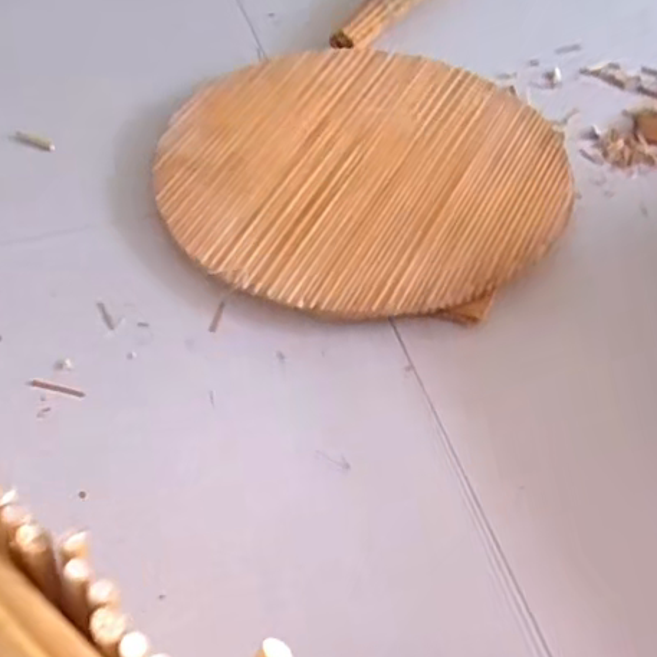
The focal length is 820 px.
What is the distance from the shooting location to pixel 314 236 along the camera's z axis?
1.077 m

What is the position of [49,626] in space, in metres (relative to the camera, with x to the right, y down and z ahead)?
(-0.063, 0.067, 0.182)

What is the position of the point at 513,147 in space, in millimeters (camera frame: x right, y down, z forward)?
(264, -257, 1175)

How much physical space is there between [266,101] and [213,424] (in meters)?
0.551

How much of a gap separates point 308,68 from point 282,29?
5.53 inches

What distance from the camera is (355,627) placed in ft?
2.357

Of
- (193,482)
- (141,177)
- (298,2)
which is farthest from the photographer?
(298,2)

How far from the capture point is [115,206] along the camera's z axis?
1110mm

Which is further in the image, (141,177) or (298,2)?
(298,2)

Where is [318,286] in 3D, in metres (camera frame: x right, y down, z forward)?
(-0.012, -0.051, 1.006)

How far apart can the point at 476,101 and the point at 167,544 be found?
816mm

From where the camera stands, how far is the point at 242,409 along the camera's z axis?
0.930 meters

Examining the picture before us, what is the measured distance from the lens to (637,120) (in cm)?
127.0

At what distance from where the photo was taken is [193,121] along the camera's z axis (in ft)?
3.839

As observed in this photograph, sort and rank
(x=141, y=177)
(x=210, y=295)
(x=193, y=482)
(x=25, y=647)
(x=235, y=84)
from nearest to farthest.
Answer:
(x=25, y=647) < (x=193, y=482) < (x=210, y=295) < (x=141, y=177) < (x=235, y=84)

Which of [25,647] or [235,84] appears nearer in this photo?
[25,647]

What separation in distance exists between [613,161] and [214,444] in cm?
73.3

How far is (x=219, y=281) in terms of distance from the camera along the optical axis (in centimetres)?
102.0

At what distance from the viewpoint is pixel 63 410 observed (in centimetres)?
92.0

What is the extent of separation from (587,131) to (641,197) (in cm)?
15.0

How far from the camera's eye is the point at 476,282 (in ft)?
3.286

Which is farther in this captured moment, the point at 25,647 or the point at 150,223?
the point at 150,223

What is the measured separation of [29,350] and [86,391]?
3.97 inches
